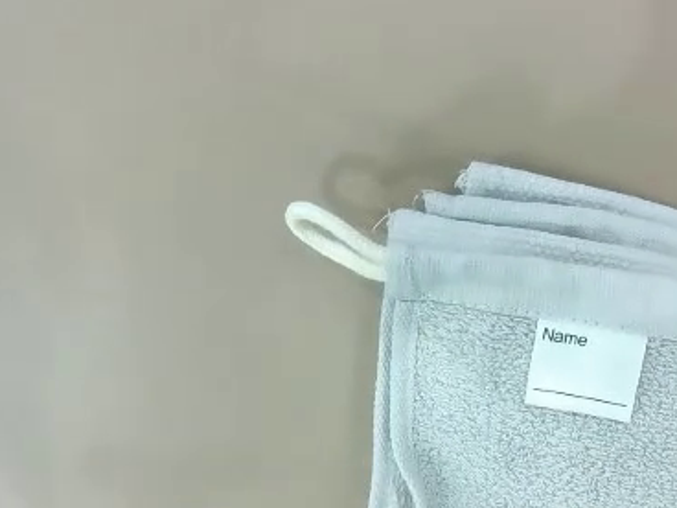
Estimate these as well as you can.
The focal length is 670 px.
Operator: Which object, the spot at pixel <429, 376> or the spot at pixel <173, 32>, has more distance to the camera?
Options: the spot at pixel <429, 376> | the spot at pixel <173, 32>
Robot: the spot at pixel <173, 32>
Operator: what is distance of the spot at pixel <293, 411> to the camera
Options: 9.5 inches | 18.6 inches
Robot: 9.5 inches
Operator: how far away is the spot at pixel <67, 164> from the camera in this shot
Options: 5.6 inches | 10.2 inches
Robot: 10.2 inches
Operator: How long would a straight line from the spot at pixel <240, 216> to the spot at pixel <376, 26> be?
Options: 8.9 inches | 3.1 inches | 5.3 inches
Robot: 3.1 inches
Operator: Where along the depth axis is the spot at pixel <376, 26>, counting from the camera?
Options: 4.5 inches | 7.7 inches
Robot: 7.7 inches
